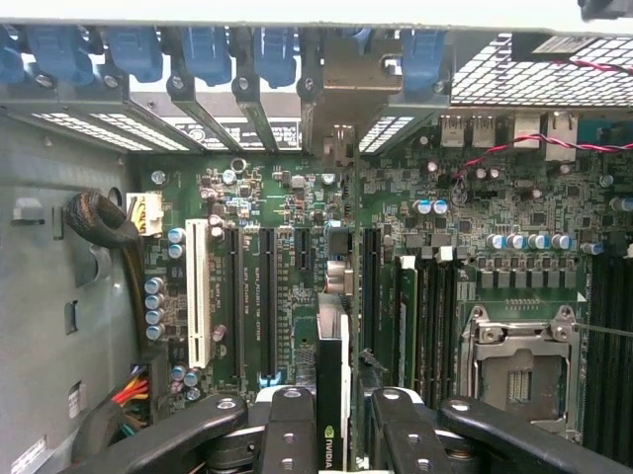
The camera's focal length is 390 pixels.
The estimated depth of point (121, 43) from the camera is 10.6 cm.
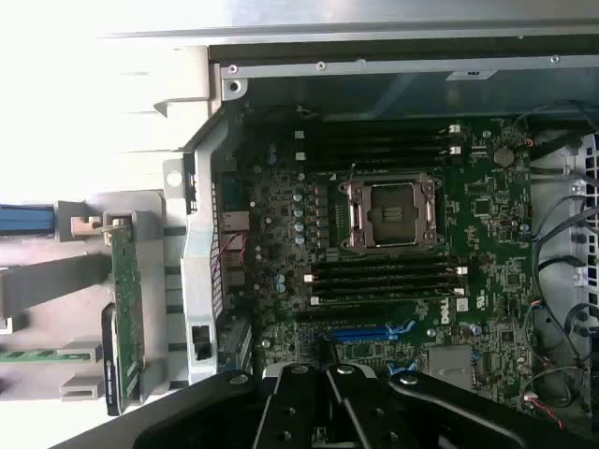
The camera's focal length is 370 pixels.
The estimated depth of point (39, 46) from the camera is 36.4 cm.
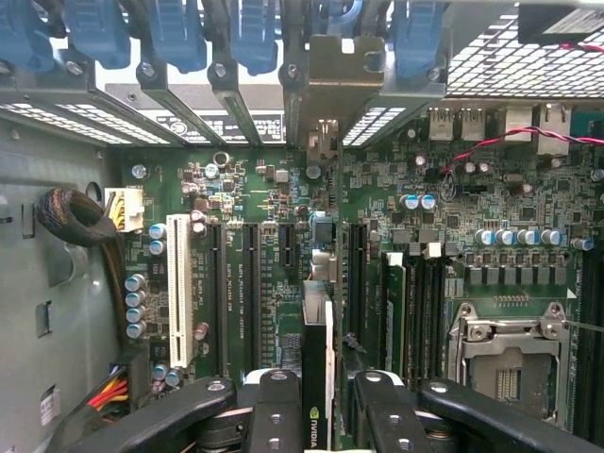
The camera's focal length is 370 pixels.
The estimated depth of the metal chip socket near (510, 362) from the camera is 22.5 cm.
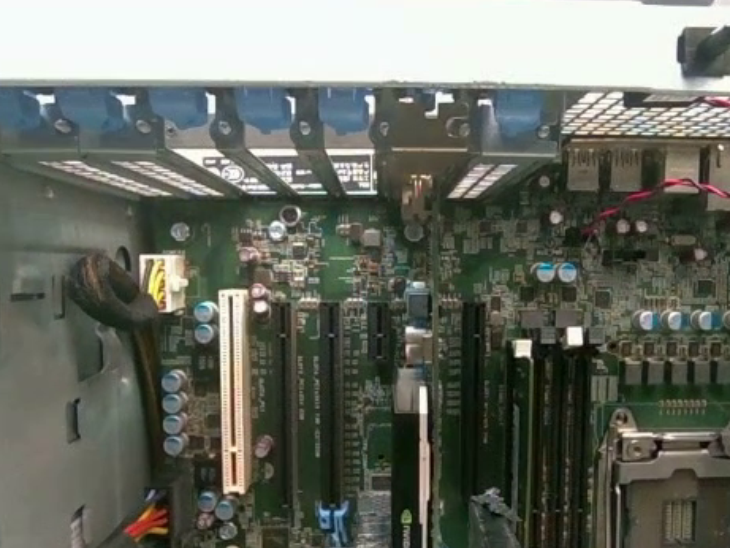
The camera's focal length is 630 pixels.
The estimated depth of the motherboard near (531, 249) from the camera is 27.0 cm.
